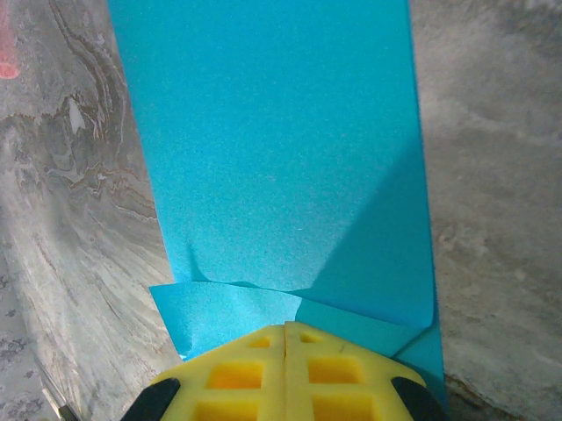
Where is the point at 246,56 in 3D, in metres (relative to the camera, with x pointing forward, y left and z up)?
(0.083, 0.009, 0.037)

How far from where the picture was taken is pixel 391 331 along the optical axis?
0.234 ft

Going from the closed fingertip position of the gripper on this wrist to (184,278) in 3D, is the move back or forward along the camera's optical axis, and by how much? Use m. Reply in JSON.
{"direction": "forward", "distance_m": 0.037}

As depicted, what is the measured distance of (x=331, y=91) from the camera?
69mm

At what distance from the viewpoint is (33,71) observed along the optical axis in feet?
0.70

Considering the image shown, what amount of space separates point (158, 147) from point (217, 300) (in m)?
0.06

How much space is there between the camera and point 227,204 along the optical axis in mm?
101

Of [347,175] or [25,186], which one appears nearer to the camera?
[347,175]

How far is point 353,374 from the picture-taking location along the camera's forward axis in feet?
0.23

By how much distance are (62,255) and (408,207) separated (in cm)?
28.9

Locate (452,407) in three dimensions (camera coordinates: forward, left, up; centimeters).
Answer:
(6.6, -3.3, -3.8)

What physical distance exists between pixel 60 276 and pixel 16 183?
0.13 m

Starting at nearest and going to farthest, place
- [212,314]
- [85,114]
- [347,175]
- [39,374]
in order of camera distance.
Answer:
[347,175], [212,314], [85,114], [39,374]

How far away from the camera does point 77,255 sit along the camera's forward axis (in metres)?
0.24

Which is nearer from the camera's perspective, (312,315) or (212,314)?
(312,315)

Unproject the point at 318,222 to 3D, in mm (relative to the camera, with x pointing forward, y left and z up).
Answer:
(78, -8, -3)

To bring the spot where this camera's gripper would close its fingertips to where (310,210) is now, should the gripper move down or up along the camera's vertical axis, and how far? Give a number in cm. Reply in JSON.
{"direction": "up", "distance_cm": 3.6}

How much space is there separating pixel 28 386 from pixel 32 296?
0.28 m

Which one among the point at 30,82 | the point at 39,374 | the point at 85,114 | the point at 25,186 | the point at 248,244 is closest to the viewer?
the point at 248,244

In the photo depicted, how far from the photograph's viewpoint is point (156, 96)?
0.379 ft

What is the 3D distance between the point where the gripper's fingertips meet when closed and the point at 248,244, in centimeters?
2.8

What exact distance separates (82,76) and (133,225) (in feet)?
0.24

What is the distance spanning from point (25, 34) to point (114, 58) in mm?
127

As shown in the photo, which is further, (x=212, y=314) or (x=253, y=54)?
(x=212, y=314)

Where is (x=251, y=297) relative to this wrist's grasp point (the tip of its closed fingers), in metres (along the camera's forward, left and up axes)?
(0.009, 0.010, 0.010)

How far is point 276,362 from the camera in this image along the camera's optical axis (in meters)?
0.07

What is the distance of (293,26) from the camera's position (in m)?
0.07
